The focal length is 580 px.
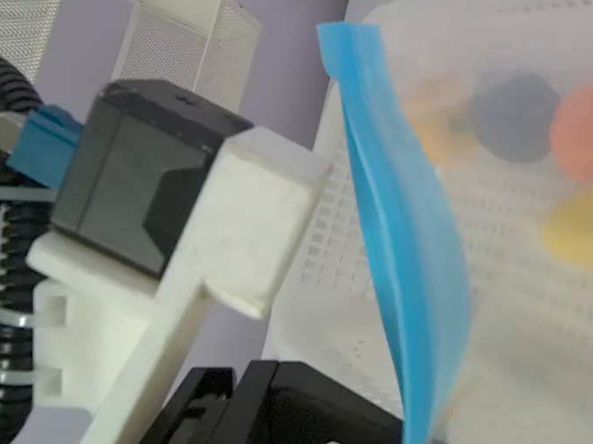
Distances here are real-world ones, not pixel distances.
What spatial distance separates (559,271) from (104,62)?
0.49 metres

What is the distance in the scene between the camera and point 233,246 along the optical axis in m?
0.11

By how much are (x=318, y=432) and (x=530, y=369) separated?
253mm

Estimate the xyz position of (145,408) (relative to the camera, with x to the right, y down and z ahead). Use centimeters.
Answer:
(-2.8, 3.3, 12.5)

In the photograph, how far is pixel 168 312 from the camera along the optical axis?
117 mm

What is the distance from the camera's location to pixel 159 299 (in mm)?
117

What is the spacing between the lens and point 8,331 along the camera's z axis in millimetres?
148

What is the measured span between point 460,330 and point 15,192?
0.335 feet

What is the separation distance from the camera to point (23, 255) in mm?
144

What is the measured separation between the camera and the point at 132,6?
647 millimetres

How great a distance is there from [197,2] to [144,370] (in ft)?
1.63

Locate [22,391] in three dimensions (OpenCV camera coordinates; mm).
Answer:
(-62, 36, 155)

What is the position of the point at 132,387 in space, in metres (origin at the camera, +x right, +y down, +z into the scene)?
(-0.029, 0.028, 0.120)

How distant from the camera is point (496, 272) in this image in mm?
418

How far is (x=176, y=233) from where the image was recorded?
11.4cm

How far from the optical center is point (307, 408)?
175mm
